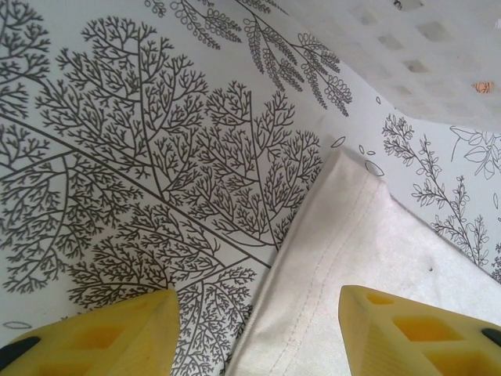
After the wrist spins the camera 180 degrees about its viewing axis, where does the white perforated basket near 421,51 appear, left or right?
left
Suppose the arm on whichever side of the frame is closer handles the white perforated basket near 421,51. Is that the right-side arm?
yes
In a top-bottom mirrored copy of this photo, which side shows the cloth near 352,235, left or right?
right
